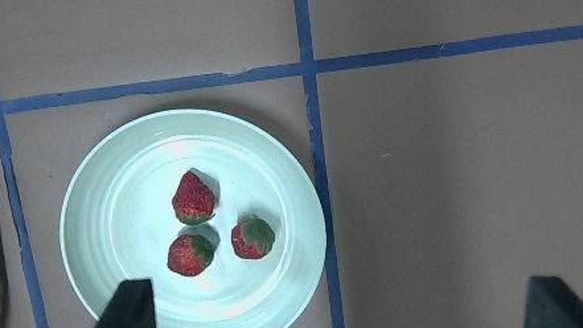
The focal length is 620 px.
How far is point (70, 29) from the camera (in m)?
0.455
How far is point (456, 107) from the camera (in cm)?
46.4
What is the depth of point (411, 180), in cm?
47.6
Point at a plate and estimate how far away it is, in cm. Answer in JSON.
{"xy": [114, 212], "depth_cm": 47.7}
